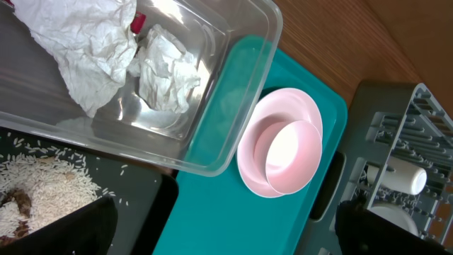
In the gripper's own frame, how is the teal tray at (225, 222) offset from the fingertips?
Left: 2 millimetres, then down: 234 millimetres, then forward: 201 millimetres.
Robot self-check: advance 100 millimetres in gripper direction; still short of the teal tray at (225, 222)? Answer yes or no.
Yes.
